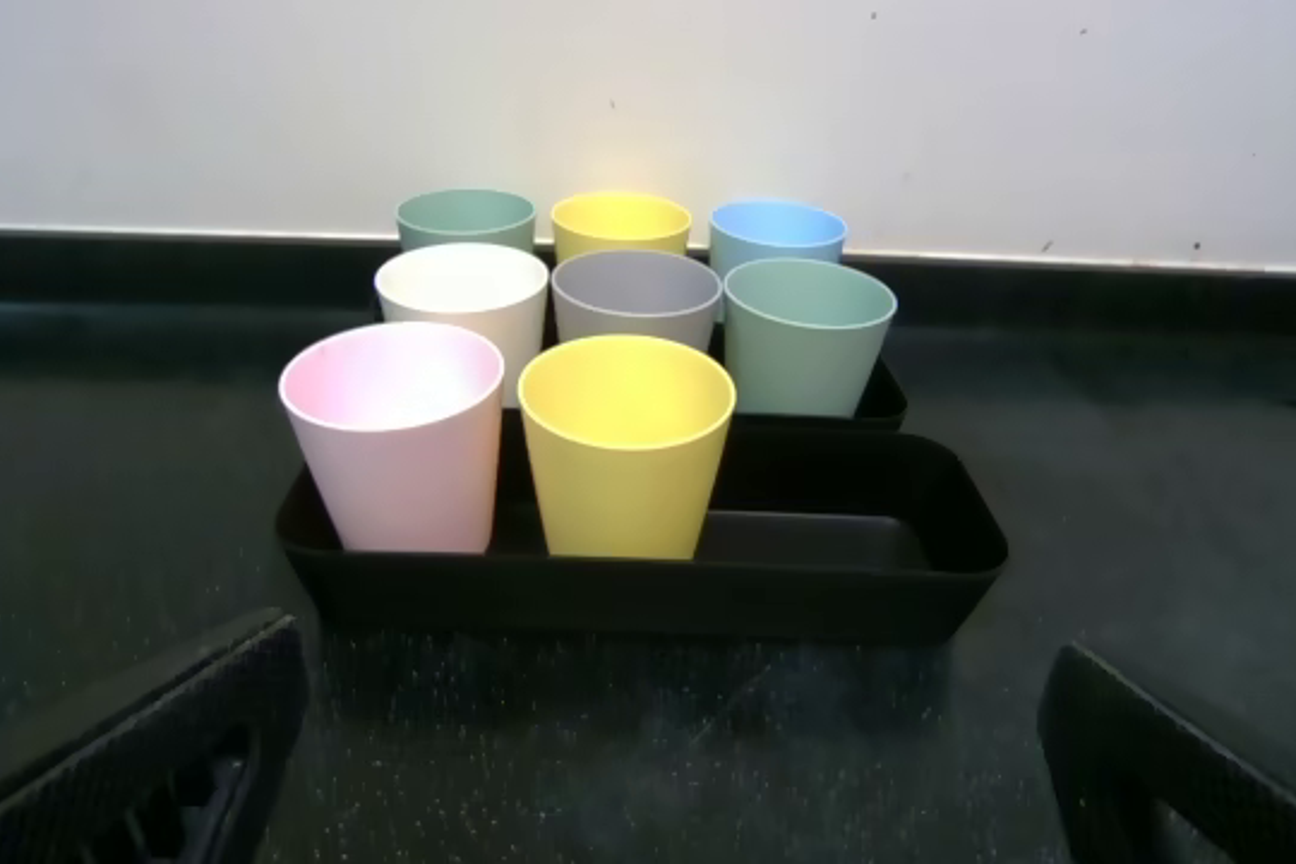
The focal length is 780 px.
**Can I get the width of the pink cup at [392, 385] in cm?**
6.5 cm

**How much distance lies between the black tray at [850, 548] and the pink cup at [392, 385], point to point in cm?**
20.3 cm

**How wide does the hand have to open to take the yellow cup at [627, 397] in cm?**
6.2 cm

